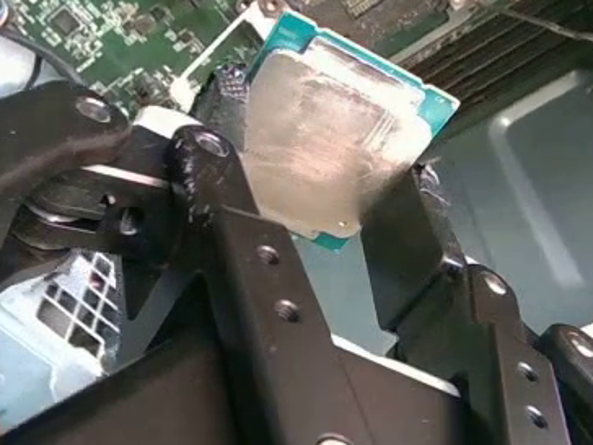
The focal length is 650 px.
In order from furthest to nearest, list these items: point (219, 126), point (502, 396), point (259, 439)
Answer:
point (219, 126), point (502, 396), point (259, 439)

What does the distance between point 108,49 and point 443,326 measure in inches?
9.71

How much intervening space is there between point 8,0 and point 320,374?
283 mm

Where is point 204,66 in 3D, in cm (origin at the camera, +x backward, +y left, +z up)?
(-31.2, 4.5, 7.7)

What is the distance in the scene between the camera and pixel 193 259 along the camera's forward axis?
92 millimetres

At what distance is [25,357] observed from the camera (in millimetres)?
319

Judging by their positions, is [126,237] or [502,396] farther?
[126,237]

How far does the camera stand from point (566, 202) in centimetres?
26.9

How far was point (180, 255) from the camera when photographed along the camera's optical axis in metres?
0.097

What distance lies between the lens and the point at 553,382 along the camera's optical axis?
9.6cm

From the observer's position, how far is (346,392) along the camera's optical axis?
0.073m

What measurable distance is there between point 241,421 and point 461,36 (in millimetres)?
272

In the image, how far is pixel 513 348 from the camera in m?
0.099

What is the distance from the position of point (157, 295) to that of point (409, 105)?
0.234 feet

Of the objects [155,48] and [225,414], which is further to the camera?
[155,48]

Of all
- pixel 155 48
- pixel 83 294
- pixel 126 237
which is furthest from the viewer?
pixel 83 294

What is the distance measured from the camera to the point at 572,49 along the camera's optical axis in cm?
30.8

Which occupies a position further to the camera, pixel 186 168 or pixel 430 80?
pixel 430 80

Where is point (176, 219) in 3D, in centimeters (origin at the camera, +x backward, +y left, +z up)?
(-10.3, 1.9, 0.1)

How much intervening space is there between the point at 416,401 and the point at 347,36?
0.240 metres

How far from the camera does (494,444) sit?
8.0 cm

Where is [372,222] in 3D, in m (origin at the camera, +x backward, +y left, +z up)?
(-0.156, -0.018, 0.000)

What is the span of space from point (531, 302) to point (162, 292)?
0.594 feet
